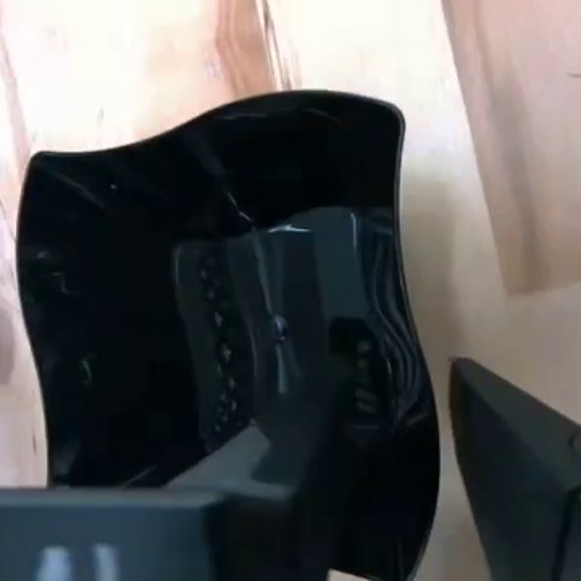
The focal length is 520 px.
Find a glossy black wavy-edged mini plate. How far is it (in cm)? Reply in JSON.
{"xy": [215, 291], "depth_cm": 12.8}
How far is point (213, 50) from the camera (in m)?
0.14
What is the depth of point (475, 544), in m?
0.12
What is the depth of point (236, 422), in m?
0.13
